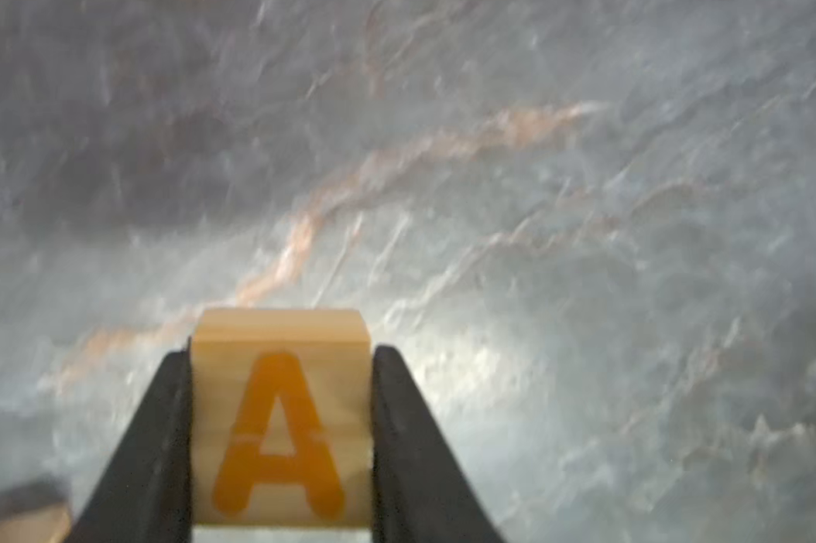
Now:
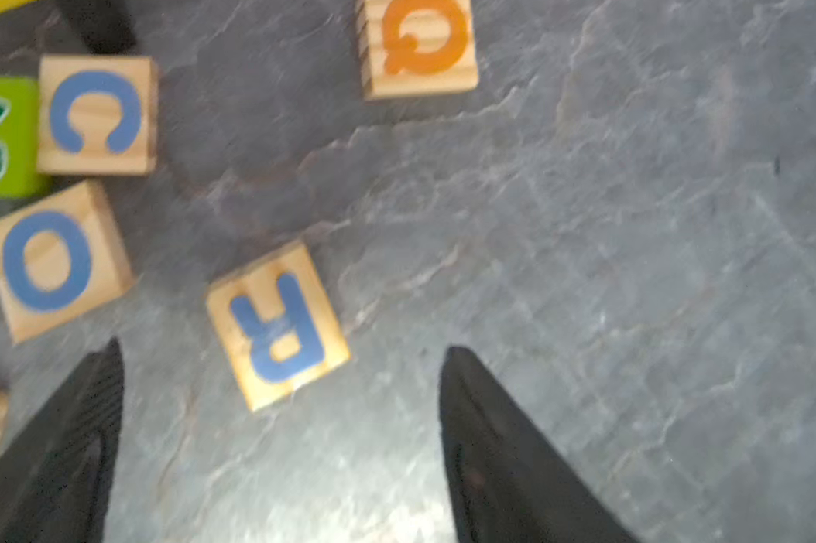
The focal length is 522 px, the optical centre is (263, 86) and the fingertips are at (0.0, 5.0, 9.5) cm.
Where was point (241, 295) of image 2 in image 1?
out of view
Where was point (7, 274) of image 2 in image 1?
out of view
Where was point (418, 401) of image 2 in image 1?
[611, 7]
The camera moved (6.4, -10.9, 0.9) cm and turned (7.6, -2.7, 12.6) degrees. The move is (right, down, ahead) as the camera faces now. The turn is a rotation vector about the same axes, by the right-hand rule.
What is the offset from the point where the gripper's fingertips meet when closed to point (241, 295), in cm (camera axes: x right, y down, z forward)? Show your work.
Match in image 1: out of view, so can't triangulate
Estimated depth: about 13.7 cm
Right of the camera: about -0.6 cm
Down from the camera: about 5.2 cm
Offset = (right, down, depth) - fingertips = (-0.6, 5.2, 13.7) - (0.0, 5.0, 9.5) = (-0.6, 0.2, 4.2) cm
Between the fingers? no
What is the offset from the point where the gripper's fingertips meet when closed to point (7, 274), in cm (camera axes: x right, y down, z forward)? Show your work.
Match in image 1: out of view, so can't triangulate
Estimated depth: about 13.6 cm
Right of the camera: about -6.7 cm
Down from the camera: about 4.6 cm
Offset = (right, down, depth) - fingertips = (-6.7, 4.6, 13.6) - (0.0, 5.0, 9.5) = (-6.7, -0.4, 4.1) cm
Between the fingers? no
